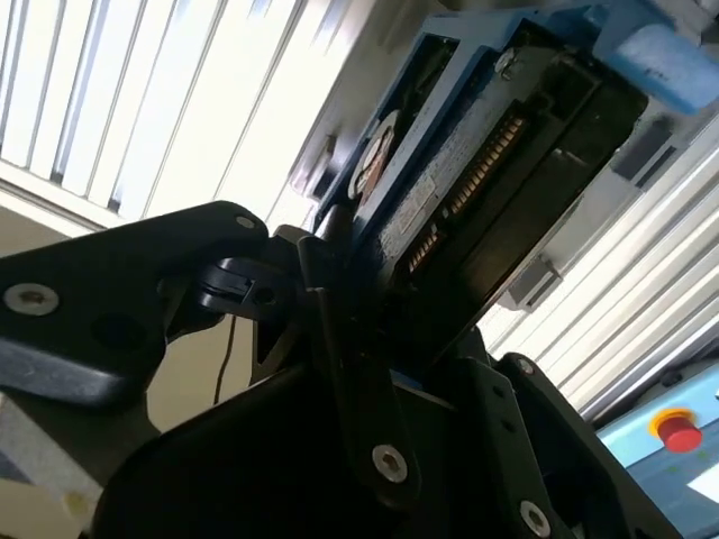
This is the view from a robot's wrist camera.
The nearer to the camera, of point column 385, row 230 and point column 346, row 352, is point column 346, row 352.
Along the camera's viewing axis, point column 334, row 87 is 0.28m out.
As for point column 418, row 129 and point column 670, row 290, the farther away is point column 670, row 290.
